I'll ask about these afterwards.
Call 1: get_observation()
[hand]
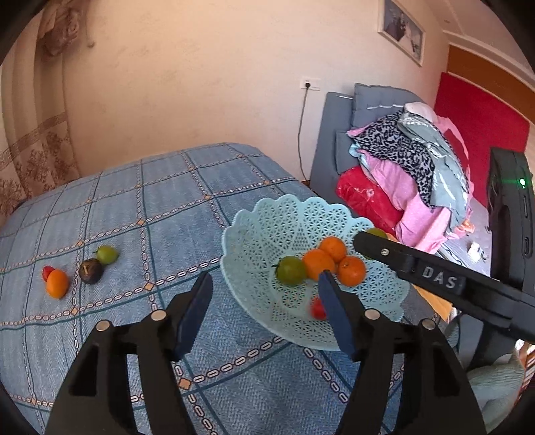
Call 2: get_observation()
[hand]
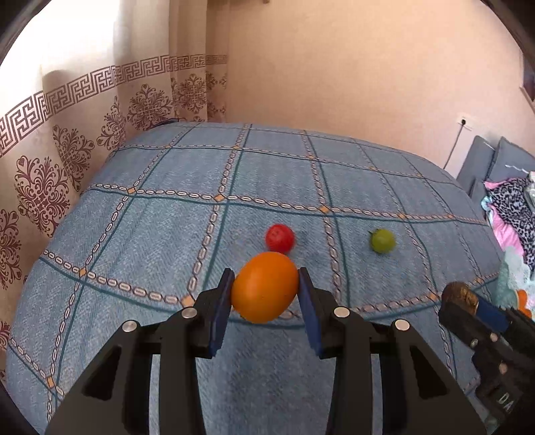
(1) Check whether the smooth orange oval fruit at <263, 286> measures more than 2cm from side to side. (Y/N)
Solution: Y.
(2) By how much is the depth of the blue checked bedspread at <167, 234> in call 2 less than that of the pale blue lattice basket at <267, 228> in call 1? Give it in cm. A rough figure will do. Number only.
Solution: 8
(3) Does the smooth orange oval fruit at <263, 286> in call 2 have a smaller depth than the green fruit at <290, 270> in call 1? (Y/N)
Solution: Y.
